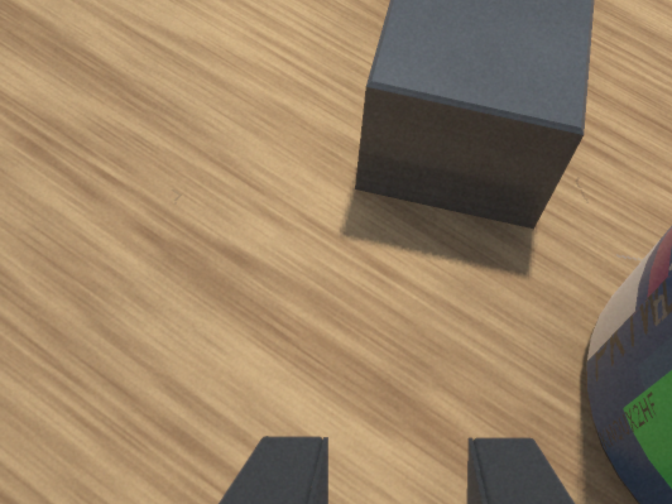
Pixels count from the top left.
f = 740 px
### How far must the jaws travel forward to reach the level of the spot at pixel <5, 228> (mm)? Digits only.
81

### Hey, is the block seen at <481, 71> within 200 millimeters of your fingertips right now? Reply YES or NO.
YES

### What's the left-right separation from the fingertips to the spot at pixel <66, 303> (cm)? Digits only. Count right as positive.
-7.5

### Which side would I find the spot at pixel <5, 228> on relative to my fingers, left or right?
left

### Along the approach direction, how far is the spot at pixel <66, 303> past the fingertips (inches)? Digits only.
2.8

